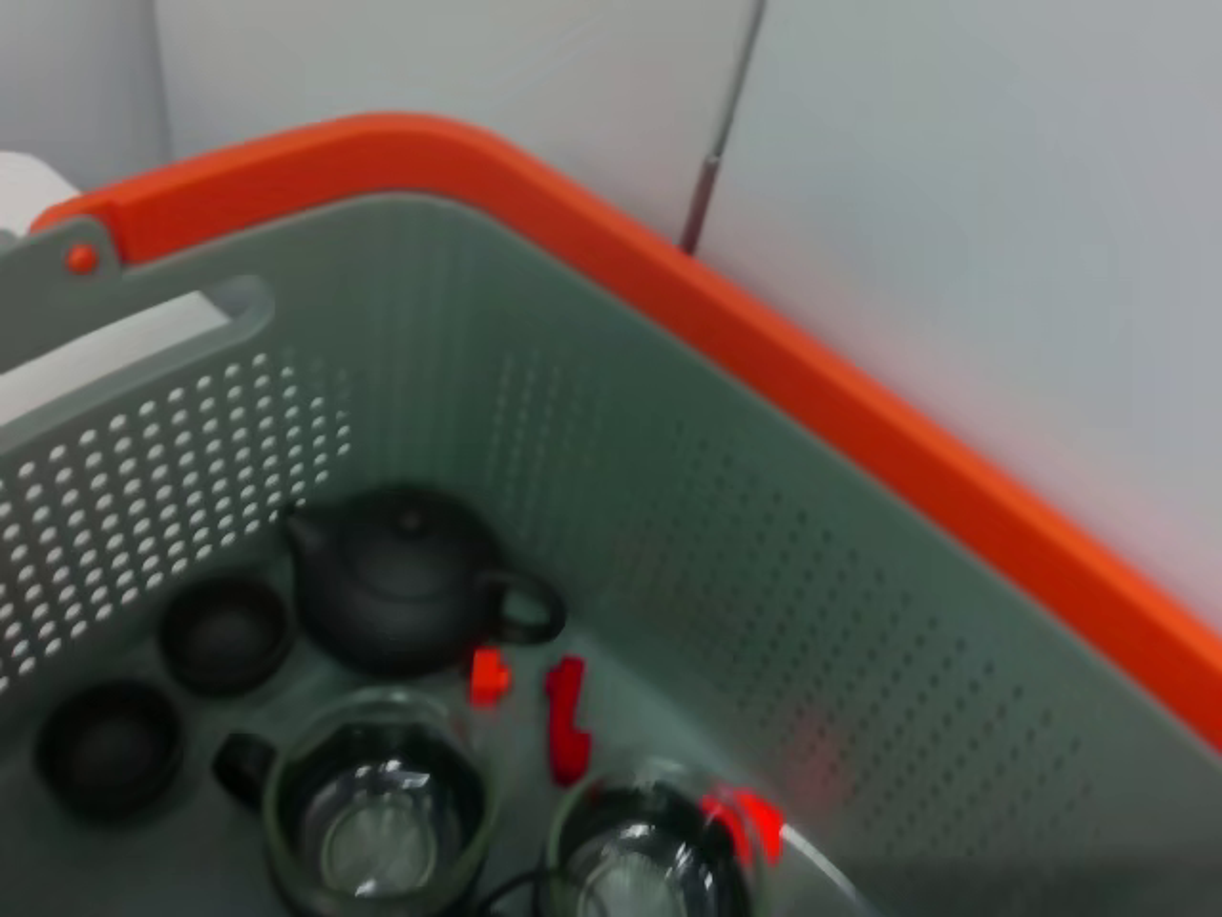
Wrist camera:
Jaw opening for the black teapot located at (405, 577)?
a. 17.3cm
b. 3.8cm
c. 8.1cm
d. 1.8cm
c
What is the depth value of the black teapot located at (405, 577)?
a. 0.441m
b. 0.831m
a
